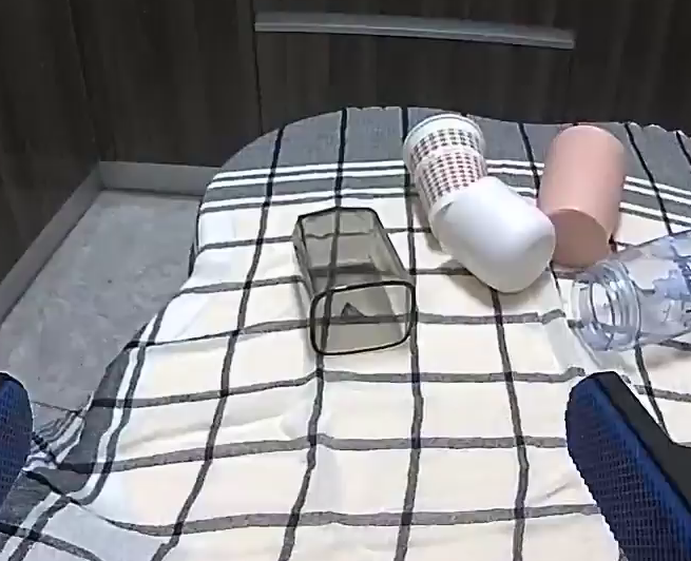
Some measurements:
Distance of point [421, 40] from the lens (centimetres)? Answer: 111 cm.
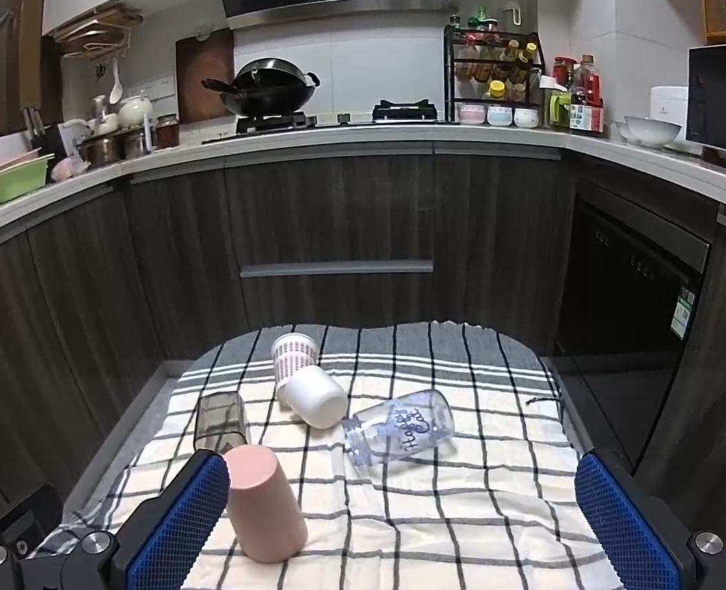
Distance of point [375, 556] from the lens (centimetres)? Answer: 35 cm.
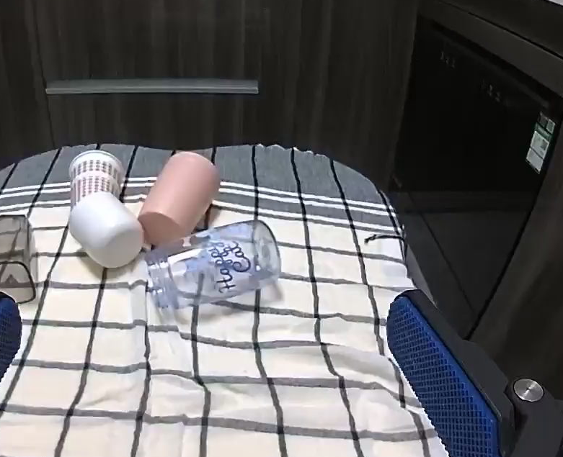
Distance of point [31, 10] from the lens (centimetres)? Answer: 92 cm.
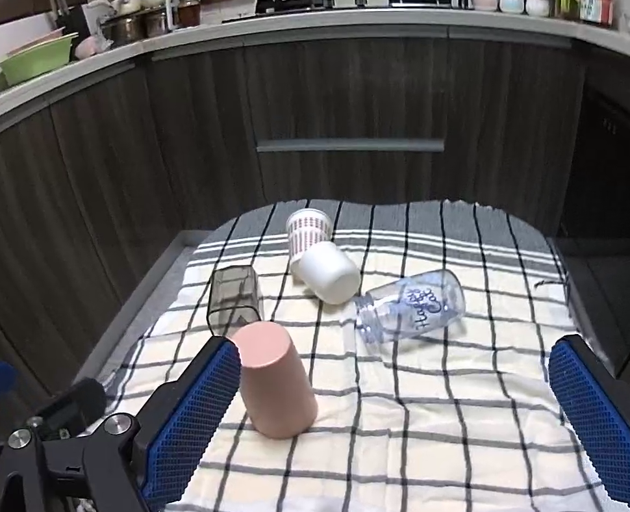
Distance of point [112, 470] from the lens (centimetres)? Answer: 7 cm.
